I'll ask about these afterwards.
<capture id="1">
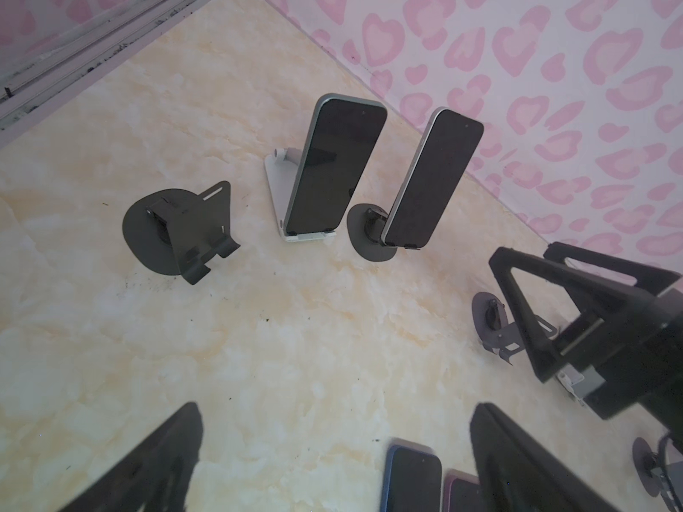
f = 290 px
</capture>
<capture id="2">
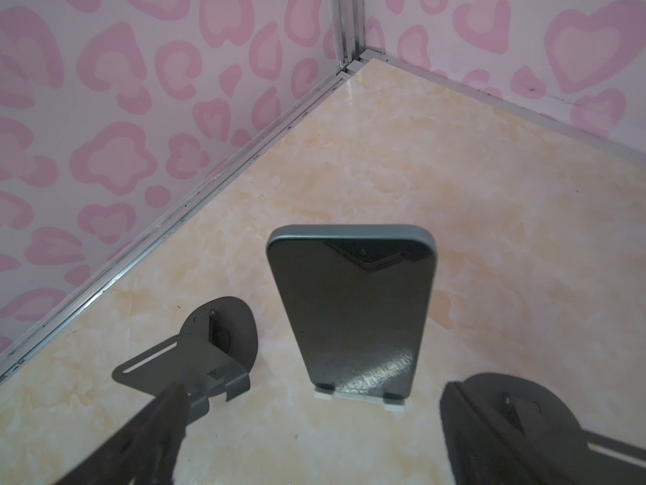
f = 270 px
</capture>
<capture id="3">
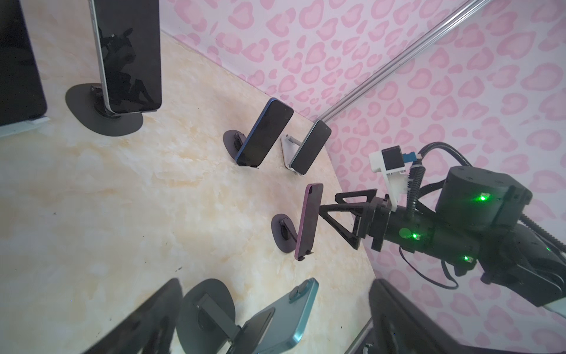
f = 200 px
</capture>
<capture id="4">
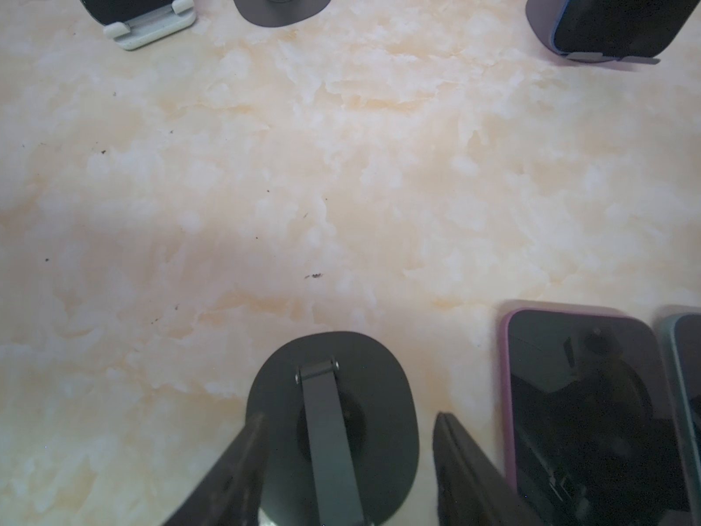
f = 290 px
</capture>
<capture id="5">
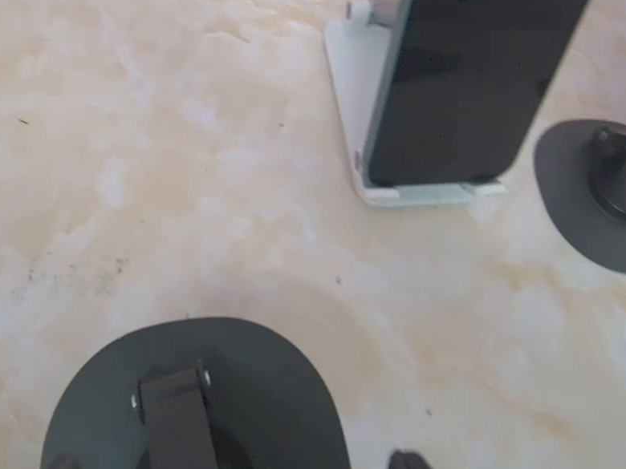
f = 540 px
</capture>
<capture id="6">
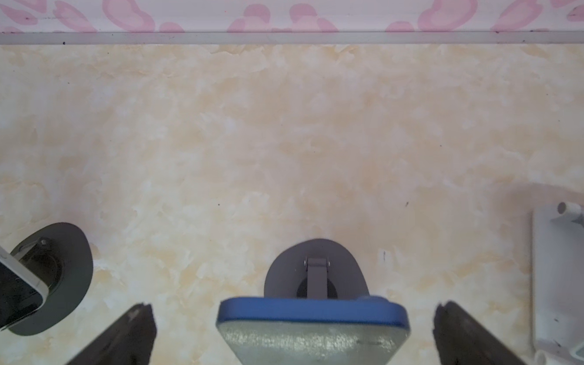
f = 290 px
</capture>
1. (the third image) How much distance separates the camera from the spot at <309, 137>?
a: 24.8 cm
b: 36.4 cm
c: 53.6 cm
c
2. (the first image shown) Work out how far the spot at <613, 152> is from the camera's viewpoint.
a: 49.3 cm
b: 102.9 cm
a
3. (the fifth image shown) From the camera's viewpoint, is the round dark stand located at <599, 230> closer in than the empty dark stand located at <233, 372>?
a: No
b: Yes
a
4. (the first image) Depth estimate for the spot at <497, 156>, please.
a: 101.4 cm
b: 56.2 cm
b
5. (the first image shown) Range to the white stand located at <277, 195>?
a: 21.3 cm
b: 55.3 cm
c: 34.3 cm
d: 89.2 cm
c
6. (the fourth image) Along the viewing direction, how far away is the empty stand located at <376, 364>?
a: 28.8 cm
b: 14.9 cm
b
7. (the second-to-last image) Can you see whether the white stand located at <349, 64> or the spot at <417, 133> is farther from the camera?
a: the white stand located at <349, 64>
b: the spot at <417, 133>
a
